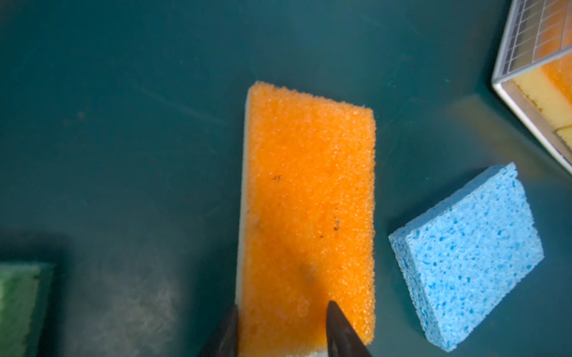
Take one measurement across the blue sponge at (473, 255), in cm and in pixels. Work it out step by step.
Actual span ~ 7.9 cm
Edge pixels: (438, 203), (502, 298)
Span in pixels = sqrt((502 - 438)**2 + (298 - 203)**2) = 115 px
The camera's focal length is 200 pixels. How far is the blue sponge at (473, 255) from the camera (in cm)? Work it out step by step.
Distance from the camera = focal length * actual span / span in pixels = 200 * 7.9 / 115 = 13.7 cm
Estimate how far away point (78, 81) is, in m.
0.088
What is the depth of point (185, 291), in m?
0.096
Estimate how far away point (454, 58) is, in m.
0.158
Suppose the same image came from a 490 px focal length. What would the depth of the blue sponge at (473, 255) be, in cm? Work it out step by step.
Distance from the camera = focal length * actual span / span in pixels = 490 * 7.9 / 115 = 33.7 cm
